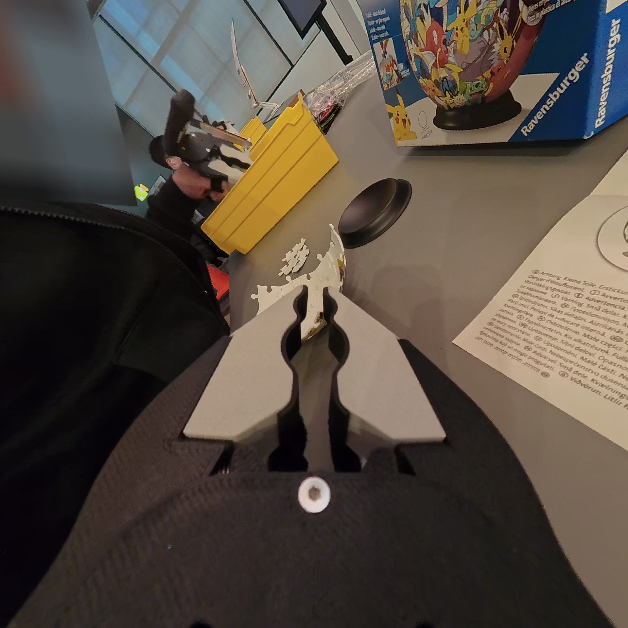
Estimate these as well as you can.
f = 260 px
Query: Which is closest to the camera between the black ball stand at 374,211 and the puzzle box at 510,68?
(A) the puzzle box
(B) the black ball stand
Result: (A) the puzzle box
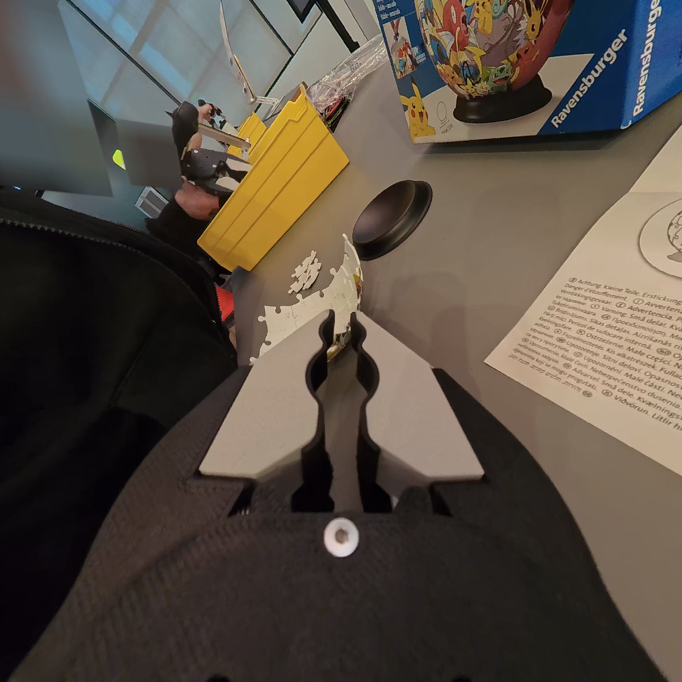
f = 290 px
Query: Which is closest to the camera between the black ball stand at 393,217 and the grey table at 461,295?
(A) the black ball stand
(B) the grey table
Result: (B) the grey table
